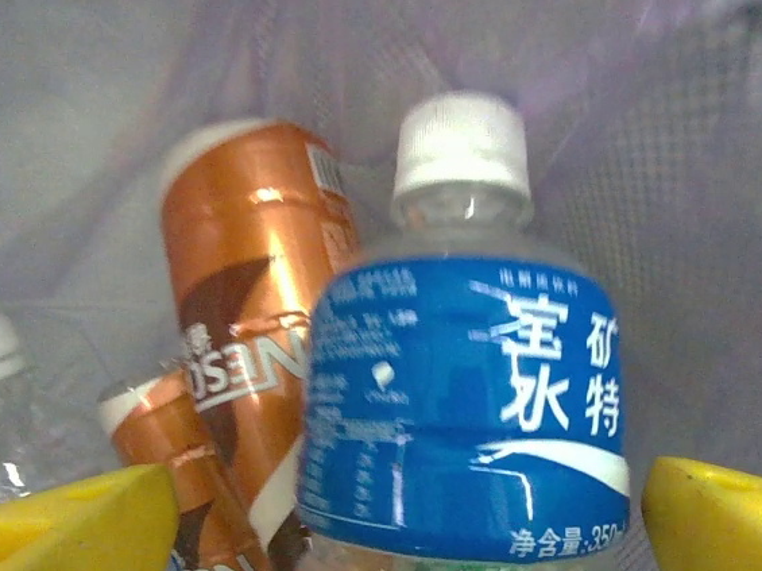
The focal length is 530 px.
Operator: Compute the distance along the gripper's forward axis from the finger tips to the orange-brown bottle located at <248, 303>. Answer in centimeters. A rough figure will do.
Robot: approximately 4 centimeters
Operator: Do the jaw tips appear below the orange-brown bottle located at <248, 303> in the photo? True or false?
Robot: true
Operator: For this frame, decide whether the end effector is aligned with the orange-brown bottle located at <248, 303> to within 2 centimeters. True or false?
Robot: false
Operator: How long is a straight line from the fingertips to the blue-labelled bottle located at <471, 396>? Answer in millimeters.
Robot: approximately 27 millimeters
